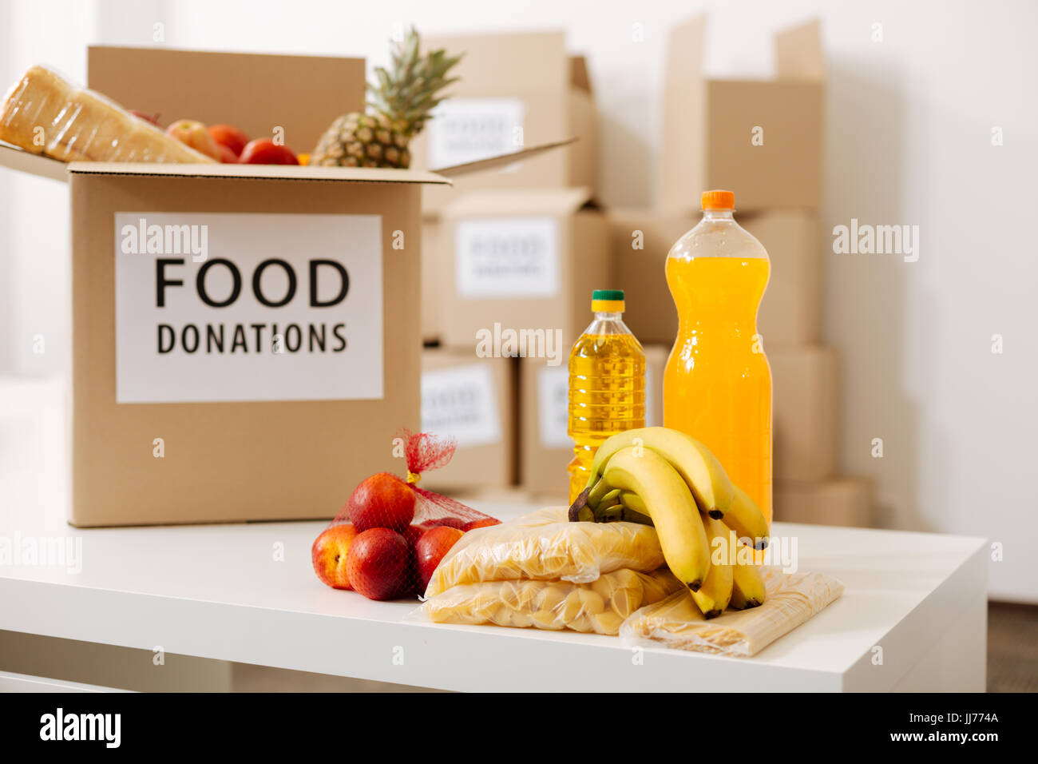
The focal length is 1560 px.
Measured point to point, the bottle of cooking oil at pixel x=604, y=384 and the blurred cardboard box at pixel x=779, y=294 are 1.90 meters apart.
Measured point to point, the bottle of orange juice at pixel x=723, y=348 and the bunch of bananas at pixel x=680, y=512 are 0.27 meters apart.
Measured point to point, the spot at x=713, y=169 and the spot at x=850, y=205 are 0.55 meters apart.
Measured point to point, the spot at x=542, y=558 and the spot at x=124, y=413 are 0.64 meters apart.
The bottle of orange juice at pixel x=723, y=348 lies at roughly 1.53 meters from the camera.
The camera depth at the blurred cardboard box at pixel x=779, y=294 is 3.49 meters.
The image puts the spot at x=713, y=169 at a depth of 3.41 meters.
